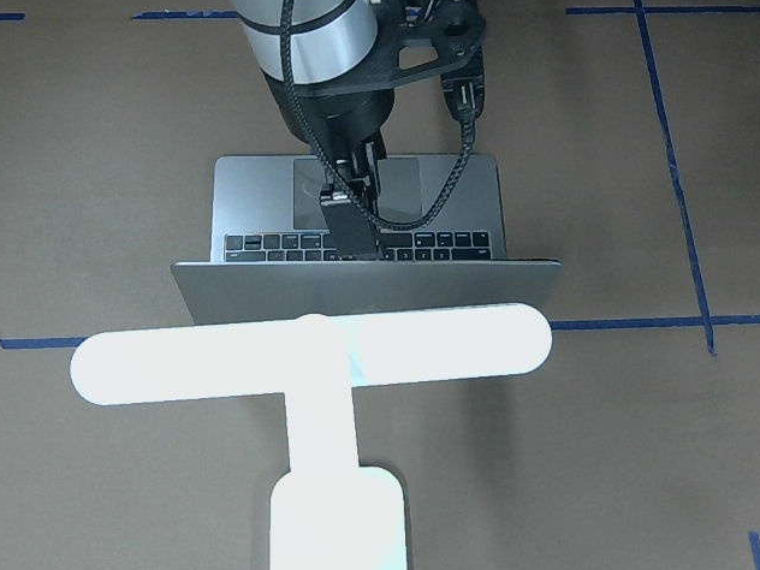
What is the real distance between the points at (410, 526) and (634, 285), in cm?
34.2
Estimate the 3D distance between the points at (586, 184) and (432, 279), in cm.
33.8
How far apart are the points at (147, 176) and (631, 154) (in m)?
0.539
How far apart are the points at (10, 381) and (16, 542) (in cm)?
15.0
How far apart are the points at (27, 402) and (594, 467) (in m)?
0.547
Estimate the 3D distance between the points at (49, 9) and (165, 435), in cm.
53.1
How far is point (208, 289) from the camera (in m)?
0.660
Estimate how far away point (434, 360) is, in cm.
47.9
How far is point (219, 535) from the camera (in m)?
0.754
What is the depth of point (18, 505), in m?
0.757
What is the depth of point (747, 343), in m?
0.851
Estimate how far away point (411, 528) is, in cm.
75.8
